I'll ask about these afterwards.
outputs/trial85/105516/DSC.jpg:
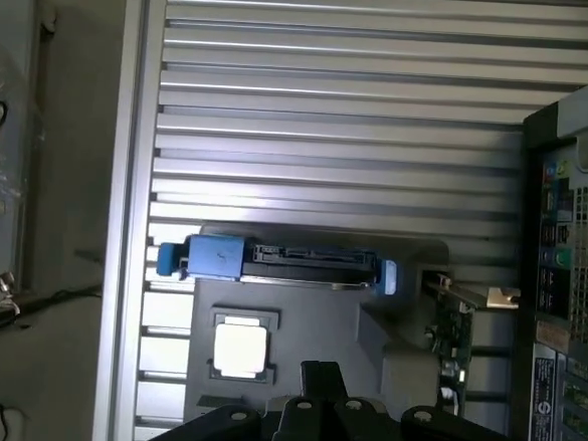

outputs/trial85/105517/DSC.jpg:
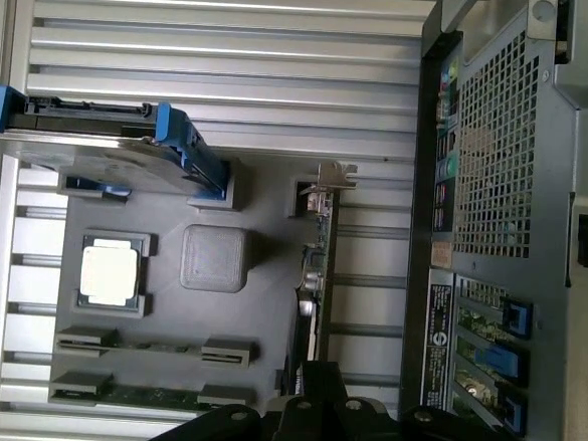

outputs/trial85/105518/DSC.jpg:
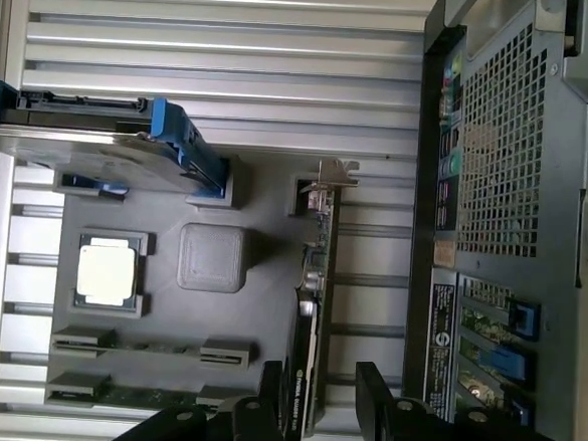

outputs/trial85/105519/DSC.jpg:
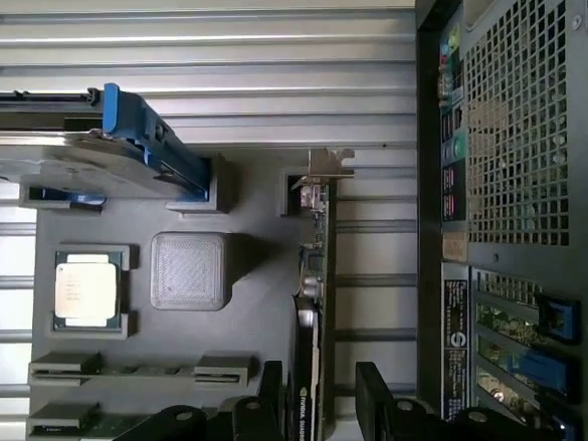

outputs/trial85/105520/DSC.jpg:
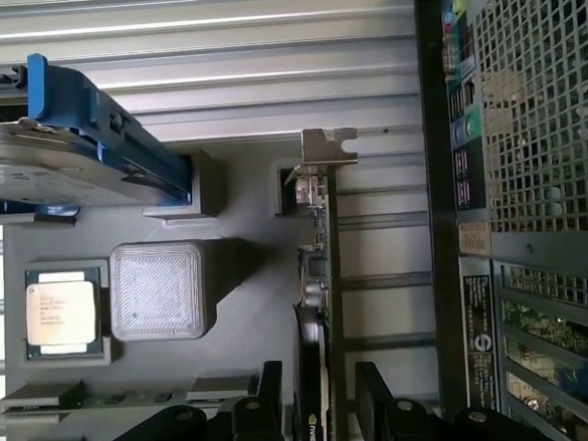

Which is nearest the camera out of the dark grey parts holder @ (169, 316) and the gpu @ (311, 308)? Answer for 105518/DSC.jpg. the gpu
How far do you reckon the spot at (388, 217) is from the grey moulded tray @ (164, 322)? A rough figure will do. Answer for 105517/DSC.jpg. 198 millimetres
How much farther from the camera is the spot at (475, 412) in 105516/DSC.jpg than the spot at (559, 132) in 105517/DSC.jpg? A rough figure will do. 183 millimetres
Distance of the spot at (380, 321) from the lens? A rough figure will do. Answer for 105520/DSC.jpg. 257 millimetres
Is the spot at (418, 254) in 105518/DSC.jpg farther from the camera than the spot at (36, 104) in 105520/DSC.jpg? yes
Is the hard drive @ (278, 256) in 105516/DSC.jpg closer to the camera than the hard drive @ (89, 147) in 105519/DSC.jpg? no
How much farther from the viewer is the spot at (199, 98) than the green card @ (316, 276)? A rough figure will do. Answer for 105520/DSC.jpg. 83 millimetres
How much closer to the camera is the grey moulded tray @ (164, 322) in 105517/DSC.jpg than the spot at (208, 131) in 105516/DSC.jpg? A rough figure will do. 49 millimetres
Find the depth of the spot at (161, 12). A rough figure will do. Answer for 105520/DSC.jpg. 269 millimetres
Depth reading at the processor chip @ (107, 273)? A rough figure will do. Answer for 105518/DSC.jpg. 294 millimetres
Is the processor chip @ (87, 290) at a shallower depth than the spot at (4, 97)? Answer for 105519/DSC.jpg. no
